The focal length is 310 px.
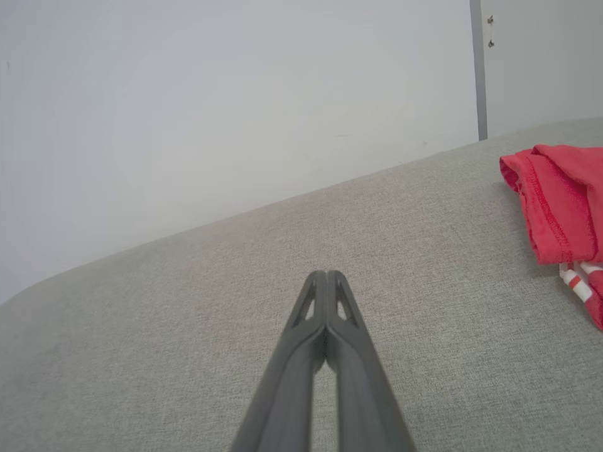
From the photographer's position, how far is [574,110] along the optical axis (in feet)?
1.789

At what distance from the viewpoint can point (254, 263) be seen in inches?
13.09

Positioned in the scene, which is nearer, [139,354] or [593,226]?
[593,226]

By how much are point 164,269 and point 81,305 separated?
0.416 feet

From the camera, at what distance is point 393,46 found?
1.668ft

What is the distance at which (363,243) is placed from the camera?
0.293 meters

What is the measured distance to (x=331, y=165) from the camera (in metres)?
0.610

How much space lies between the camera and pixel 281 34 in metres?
0.502

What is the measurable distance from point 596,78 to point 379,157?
420 millimetres

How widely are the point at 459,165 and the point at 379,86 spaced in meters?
0.253

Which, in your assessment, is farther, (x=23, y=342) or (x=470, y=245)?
(x=23, y=342)

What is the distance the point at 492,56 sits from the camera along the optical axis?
51.9cm

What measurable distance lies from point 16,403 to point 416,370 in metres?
0.379

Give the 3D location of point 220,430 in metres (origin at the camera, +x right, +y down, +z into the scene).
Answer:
(-0.053, 0.134, 0.204)

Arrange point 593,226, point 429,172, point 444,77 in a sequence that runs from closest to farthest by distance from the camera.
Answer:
point 593,226 < point 429,172 < point 444,77

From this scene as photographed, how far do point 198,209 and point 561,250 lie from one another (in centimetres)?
56.7

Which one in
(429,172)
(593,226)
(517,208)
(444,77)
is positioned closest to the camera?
(593,226)

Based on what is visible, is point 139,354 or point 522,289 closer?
point 522,289

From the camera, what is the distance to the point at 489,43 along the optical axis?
0.511 m

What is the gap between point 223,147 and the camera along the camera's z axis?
0.581 meters

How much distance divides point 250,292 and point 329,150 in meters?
0.378

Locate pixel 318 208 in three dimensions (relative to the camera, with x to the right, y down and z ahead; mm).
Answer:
(20, -20, 381)

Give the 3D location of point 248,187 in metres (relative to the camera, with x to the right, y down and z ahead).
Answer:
(-0.104, -0.075, 0.618)
